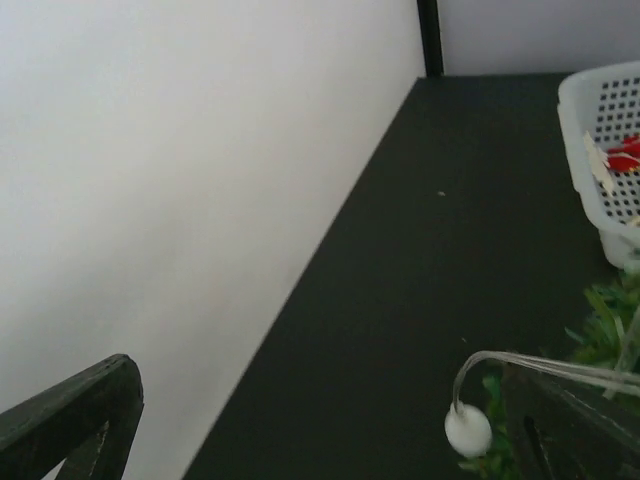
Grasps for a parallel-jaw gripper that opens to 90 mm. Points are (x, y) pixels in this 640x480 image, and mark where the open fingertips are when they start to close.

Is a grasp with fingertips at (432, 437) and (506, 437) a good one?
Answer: Yes

